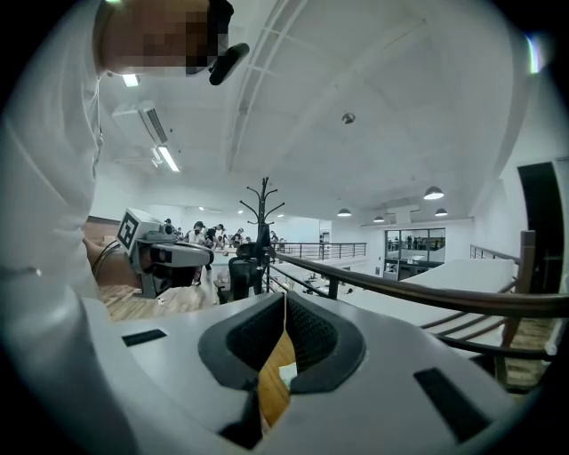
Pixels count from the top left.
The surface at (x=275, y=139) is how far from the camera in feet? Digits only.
9.9
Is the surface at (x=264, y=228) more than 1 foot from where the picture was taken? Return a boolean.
True
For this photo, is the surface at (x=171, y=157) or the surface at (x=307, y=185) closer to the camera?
surface at (x=171, y=157)
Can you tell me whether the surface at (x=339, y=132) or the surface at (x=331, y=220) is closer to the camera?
surface at (x=339, y=132)
